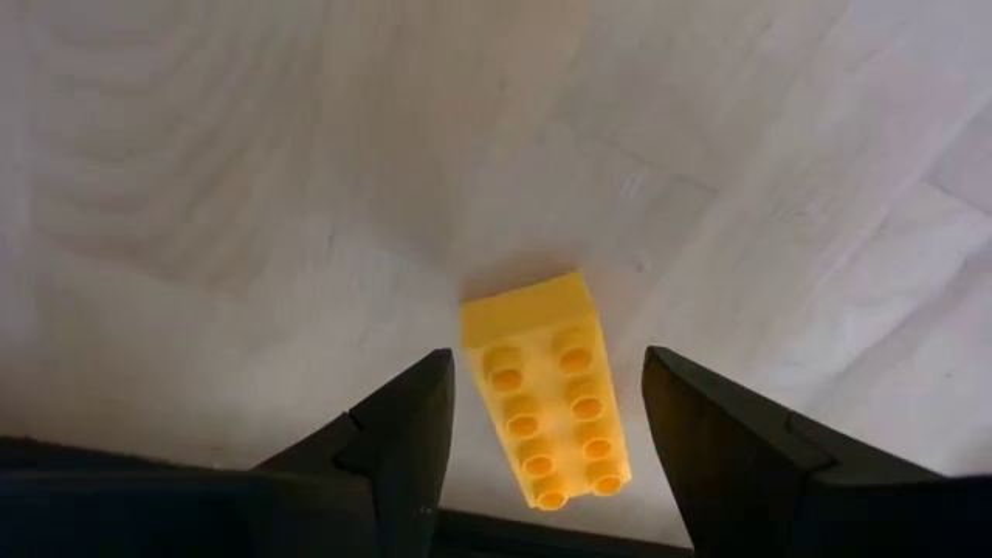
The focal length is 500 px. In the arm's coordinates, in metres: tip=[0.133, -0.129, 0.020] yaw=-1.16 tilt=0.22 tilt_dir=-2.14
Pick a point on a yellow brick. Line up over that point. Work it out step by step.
Yellow brick: pixel (543, 406)
Where the gripper would land: (538, 340)
Gap right in the image ≈ 0.002 m
Gap up in the image ≈ -0.020 m
Image right, in the arm's axes = (cos(yaw), sin(yaw)) = (cos(-1.16), sin(-1.16)) = (0.399, -0.917)
Image up, in the arm's axes = (-sin(yaw), cos(yaw)) = (0.917, 0.399)
Move = gap right * image right + gap up * image up = 0.002 * (0.399, -0.917) + (-0.020) * (0.917, 0.399) = (-0.018, -0.010) m
Target = tip + move = (0.133, -0.129) + (-0.018, -0.010) = (0.115, -0.139) m
Distance to move = sqrt((-0.018)^2 + (-0.010)^2) = 0.021 m
Lined up before the move (within 0.02 m)? 0.021 >= 0.02, so no
